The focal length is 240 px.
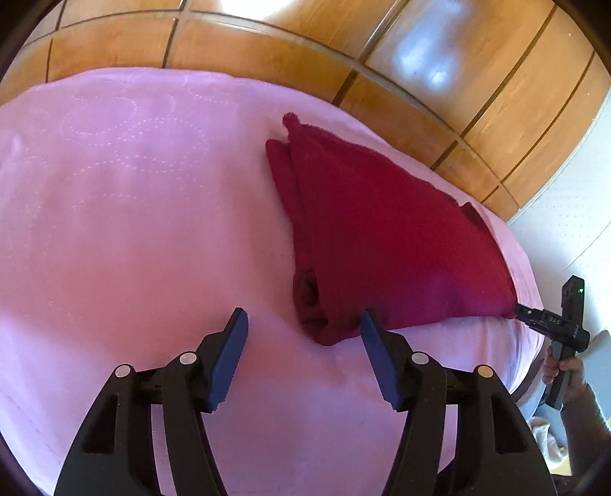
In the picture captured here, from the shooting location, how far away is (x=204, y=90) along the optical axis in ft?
0.995

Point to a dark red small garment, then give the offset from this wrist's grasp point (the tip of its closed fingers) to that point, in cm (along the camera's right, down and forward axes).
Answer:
(382,237), offset (6.0, -4.9, 4.4)

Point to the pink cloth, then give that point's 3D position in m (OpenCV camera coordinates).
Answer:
(134,229), at (-0.120, -0.019, 0.134)

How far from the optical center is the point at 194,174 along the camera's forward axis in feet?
0.621

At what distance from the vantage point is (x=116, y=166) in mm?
153

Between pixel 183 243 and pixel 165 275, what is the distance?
28 mm

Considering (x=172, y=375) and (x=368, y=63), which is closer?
(x=172, y=375)

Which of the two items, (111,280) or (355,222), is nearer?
(111,280)

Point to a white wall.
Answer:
(565, 214)

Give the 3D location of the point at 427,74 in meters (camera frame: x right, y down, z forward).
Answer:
(0.310, -0.460, 0.401)

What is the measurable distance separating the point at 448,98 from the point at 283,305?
69.1 cm

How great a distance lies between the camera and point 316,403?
12.5 cm

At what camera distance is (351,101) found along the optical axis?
0.475 m

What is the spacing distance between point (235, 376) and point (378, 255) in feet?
0.408

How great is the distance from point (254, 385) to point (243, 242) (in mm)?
101

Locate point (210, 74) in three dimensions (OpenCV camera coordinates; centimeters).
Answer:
(-18.7, -35.8, 33.5)

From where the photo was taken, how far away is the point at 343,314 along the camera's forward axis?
5.30 inches

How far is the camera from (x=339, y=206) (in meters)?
0.177

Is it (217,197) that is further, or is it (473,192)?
(473,192)

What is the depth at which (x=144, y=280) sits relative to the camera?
0.395 ft
